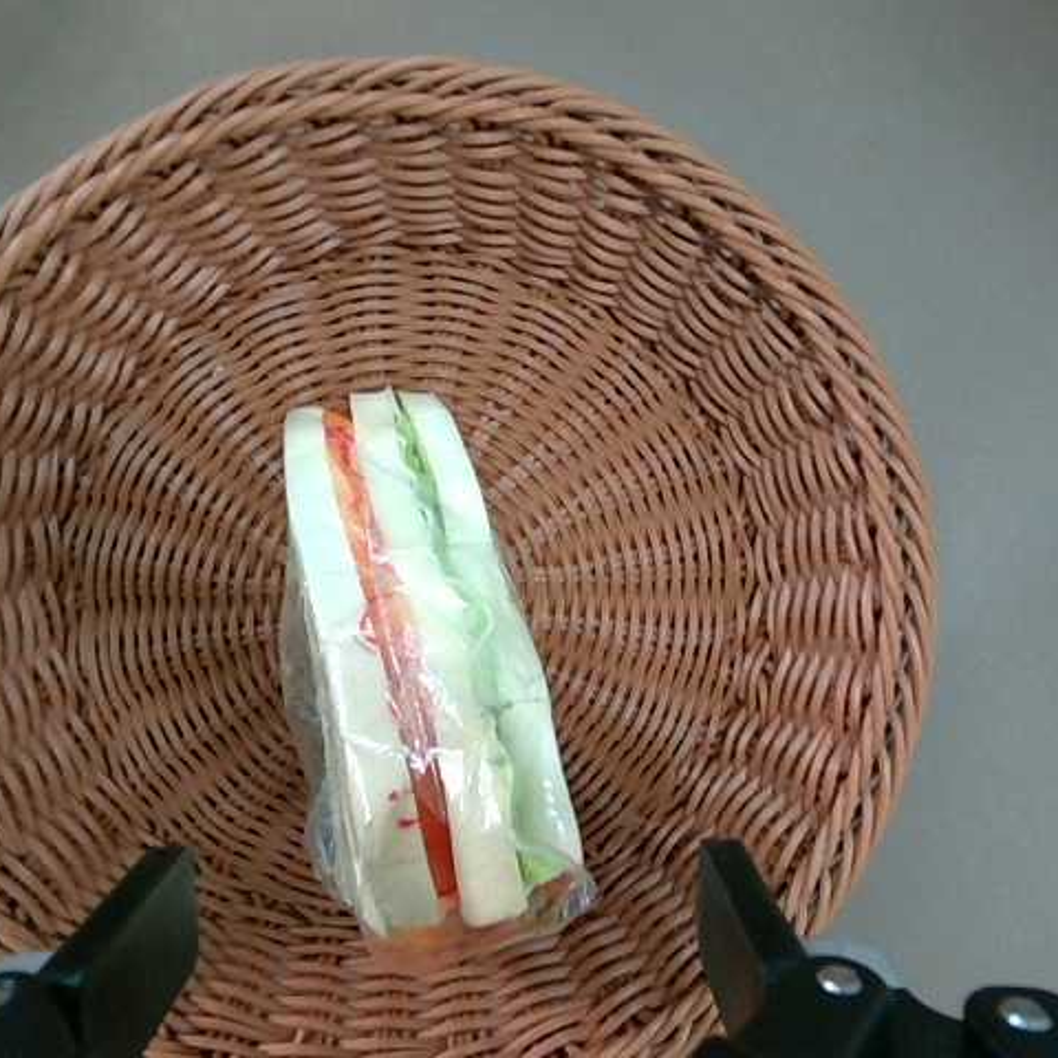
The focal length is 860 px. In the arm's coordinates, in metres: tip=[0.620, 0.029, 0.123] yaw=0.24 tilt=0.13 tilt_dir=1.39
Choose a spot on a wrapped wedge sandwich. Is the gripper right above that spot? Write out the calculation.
Wrapped wedge sandwich: pixel (422, 673)
Going straight down, the gripper lands at: (442, 792)
Gap right in the image ≈ -0.004 m
Gap up in the image ≈ 0.022 m
Image right, in the arm's axes = (cos(yaw), sin(yaw)) = (cos(0.24), sin(0.24)) = (0.971, 0.238)
Image up, in the arm's axes = (-sin(yaw), cos(yaw)) = (-0.238, 0.971)
Move = gap right * image right + gap up * image up = -0.004 * (0.971, 0.238) + 0.022 * (-0.238, 0.971) = (-0.009, 0.020) m
New position = tip + move = (0.620, 0.029) + (-0.009, 0.020) = (0.611, 0.049) m
Length of the move = sqrt((-0.009)^2 + 0.020^2) = 0.022 m
Lined up (within 0.02 m)? 0.022 >= 0.02, so no
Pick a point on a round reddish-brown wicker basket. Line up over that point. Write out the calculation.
Round reddish-brown wicker basket: pixel (38, 444)
Going straight down, the gripper lands at: (442, 792)
Gap right in the image ≈ -0.120 m
Gap up in the image ≈ 0.079 m
Image right, in the arm's axes = (cos(yaw), sin(yaw)) = (cos(0.24), sin(0.24)) = (0.971, 0.238)
Image up, in the arm's axes = (-sin(yaw), cos(yaw)) = (-0.238, 0.971)
Move = gap right * image right + gap up * image up = -0.120 * (0.971, 0.238) + 0.079 * (-0.238, 0.971) = (-0.135, 0.048) m
New position = tip + move = (0.620, 0.029) + (-0.135, 0.048) = (0.485, 0.077) m
Length of the move = sqrt((-0.135)^2 + 0.048^2) = 0.143 m
Lined up before moving (within 0.02 m)? 0.143 >= 0.02, so no
